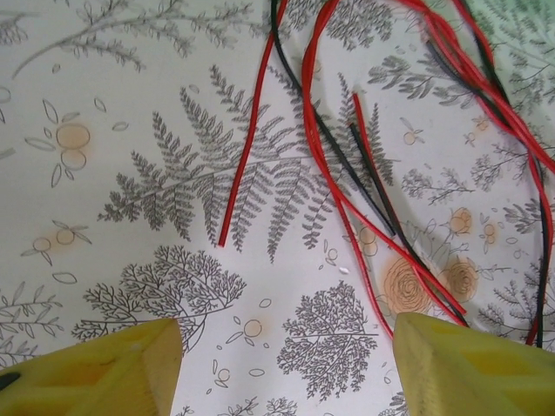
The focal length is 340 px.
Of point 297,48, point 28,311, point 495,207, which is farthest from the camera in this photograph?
point 495,207

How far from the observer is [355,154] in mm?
194

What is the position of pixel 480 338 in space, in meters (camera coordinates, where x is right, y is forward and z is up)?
(0.045, 0.073, -0.029)

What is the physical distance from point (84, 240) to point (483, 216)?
0.773 ft

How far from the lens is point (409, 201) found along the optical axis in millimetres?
205

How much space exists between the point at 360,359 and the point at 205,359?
87 millimetres

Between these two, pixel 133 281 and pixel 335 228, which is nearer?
pixel 133 281

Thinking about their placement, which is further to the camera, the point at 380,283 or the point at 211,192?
the point at 380,283

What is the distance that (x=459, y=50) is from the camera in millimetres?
218

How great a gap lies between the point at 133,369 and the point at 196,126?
121 millimetres

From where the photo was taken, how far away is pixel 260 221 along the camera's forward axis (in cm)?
17.4

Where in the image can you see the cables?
(253, 130)

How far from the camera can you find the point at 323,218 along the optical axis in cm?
18.5

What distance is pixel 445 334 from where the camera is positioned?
7.6 cm

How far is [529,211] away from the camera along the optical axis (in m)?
0.241

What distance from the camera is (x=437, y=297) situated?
210mm

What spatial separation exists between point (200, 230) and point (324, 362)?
0.098m

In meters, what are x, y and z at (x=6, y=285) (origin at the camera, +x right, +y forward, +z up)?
(-0.110, 0.137, -0.032)
